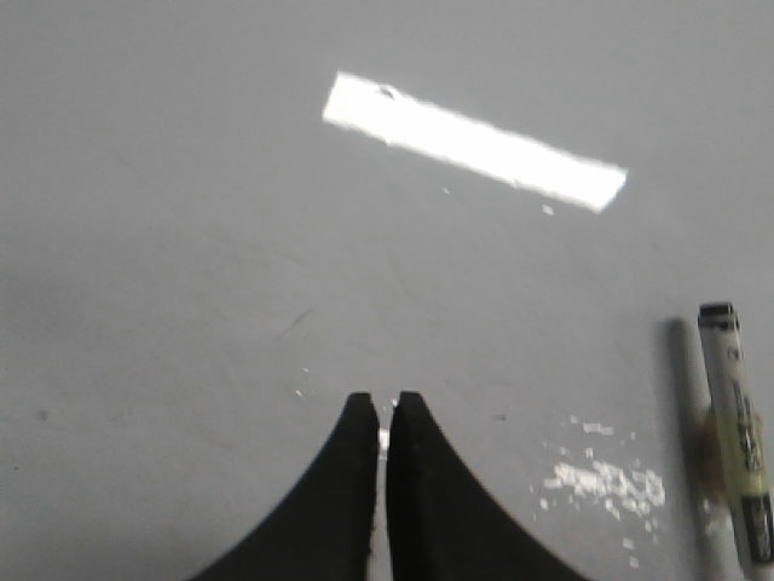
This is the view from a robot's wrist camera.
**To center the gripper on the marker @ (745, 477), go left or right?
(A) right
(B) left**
(A) right

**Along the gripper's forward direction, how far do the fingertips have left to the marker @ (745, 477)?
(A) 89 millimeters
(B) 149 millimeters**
(A) 89 millimeters

